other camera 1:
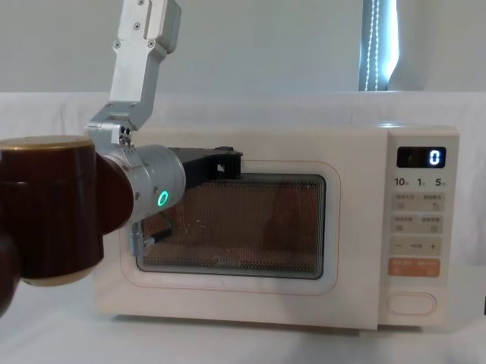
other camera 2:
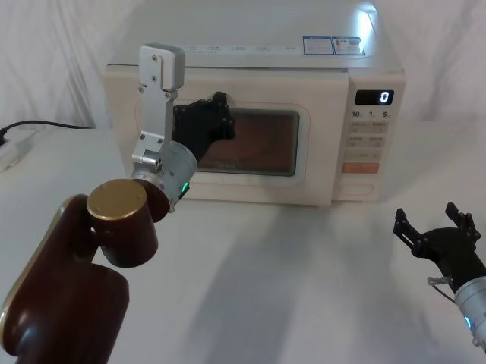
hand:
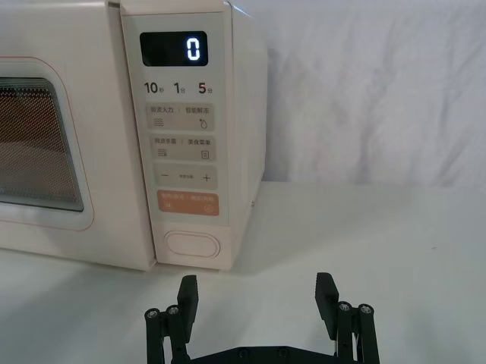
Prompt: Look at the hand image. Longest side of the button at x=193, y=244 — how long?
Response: I'd guess 5.6 cm.

